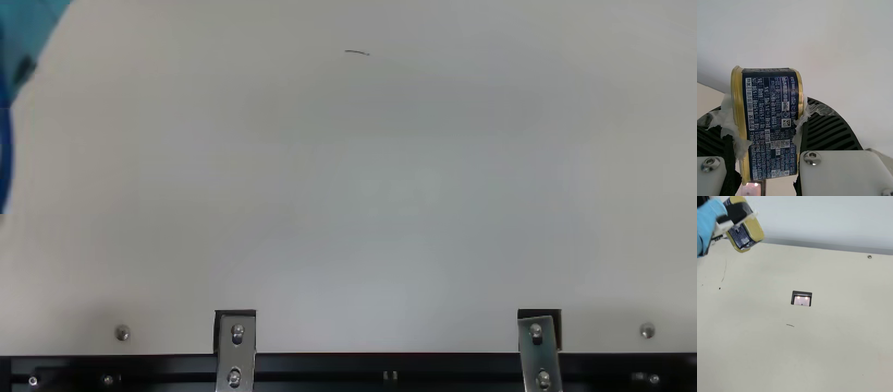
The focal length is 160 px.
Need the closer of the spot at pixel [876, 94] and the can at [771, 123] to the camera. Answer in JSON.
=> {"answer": "can at [771, 123]"}
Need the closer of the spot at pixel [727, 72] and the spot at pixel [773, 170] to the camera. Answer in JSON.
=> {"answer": "spot at pixel [773, 170]"}
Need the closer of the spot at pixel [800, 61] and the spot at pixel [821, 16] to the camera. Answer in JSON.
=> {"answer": "spot at pixel [821, 16]"}
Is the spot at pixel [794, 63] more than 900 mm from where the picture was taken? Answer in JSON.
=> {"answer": false}
